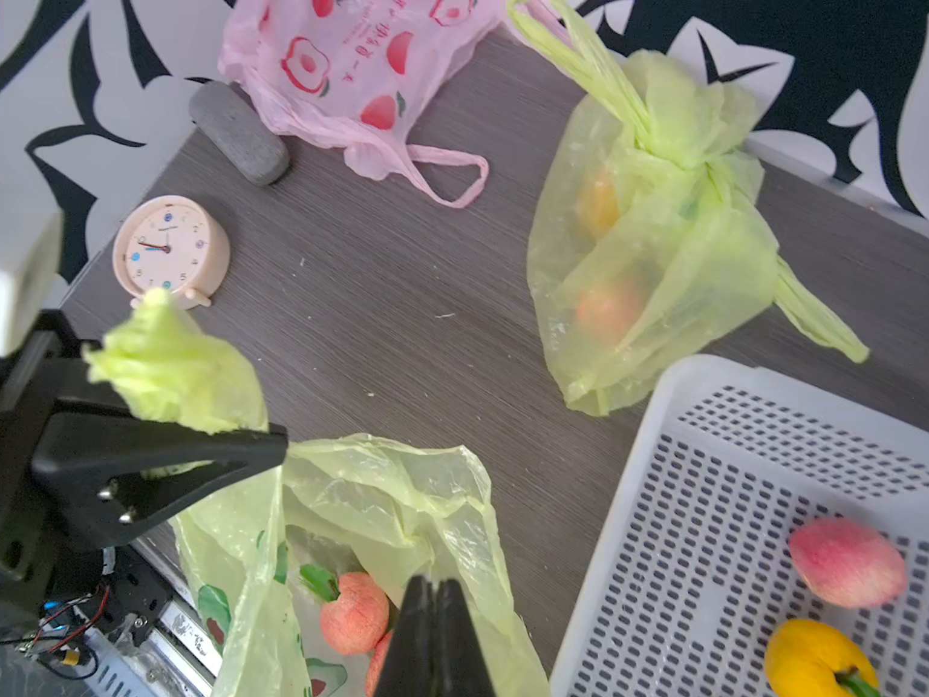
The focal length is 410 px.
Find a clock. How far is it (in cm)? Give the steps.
Location: (172, 253)
Edges: (113, 249), (229, 254)
Apparent size = √((229 - 113)² + (254 - 249)²) = 116 px
Physical size ≈ 13.1 cm
Depth = focal length × physical size / apparent size = 410 × 13.1 / 116 = 46.3 cm
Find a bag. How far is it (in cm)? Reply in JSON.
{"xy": [656, 265], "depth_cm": 29.8}
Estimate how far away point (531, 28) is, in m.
0.271
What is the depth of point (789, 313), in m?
0.281
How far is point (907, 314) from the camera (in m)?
0.403
